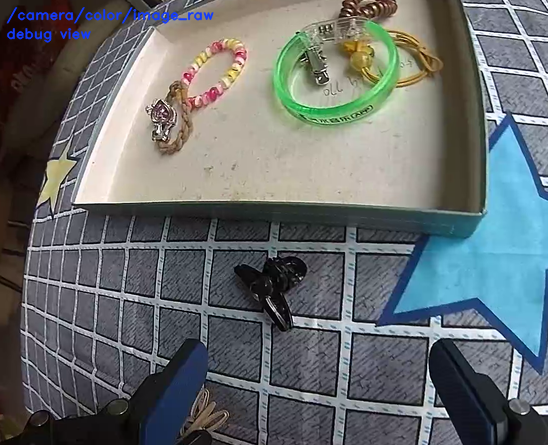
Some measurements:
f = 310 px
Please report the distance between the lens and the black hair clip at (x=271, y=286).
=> Along the camera's viewing axis, the black hair clip at (x=271, y=286) is 146 mm out.
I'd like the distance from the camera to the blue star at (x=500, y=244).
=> From the viewpoint of this photo, the blue star at (x=500, y=244) is 117 mm away.
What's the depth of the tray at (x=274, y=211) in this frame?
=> In this image, the depth of the tray at (x=274, y=211) is roughly 147 mm.
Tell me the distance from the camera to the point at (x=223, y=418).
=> The scene depth at the point at (x=223, y=418) is 153 mm.
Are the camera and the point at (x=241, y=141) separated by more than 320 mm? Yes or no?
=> No.
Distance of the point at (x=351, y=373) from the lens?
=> Along the camera's viewing axis, the point at (x=351, y=373) is 132 mm out.
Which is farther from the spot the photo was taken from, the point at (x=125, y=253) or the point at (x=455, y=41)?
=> Between the point at (x=125, y=253) and the point at (x=455, y=41), the object deeper in the scene is the point at (x=125, y=253).
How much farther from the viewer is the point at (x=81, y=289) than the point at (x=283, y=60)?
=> Along the optical axis, the point at (x=81, y=289) is offset behind the point at (x=283, y=60) by 70 mm.
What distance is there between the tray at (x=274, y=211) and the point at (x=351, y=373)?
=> Taking depth into account, the tray at (x=274, y=211) and the point at (x=351, y=373) are 86 mm apart.
